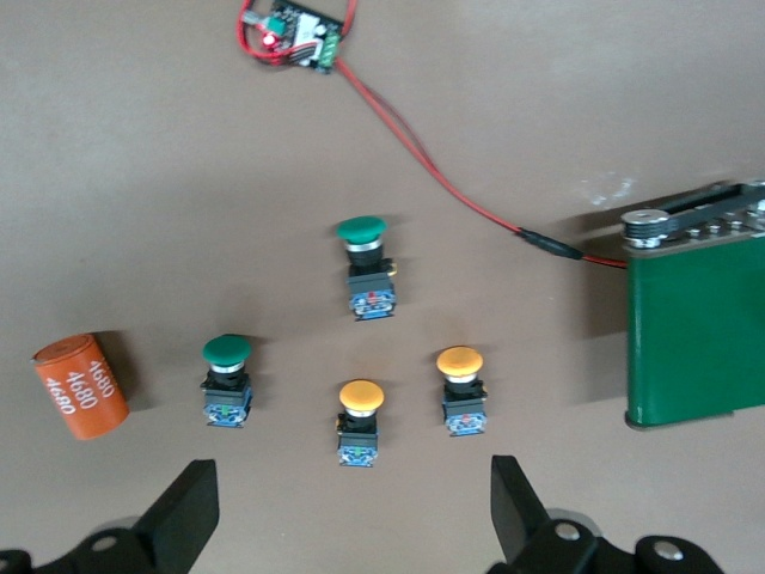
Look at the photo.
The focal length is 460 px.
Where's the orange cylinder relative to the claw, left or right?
left
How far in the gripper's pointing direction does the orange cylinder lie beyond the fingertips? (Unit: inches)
8.3
